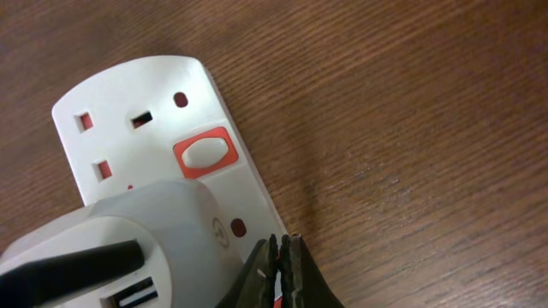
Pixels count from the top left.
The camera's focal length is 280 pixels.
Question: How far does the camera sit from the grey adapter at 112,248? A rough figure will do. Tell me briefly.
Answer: Approximately 6 cm.

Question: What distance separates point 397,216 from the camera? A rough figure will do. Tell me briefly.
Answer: Roughly 12 cm.

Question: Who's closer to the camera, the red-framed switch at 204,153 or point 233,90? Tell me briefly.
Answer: Looks like the red-framed switch at 204,153.

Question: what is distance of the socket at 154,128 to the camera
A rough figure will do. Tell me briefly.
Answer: Roughly 11 cm from the viewpoint.

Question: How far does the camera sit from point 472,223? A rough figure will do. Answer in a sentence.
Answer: The depth is 12 cm.

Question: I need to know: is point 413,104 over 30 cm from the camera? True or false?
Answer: false

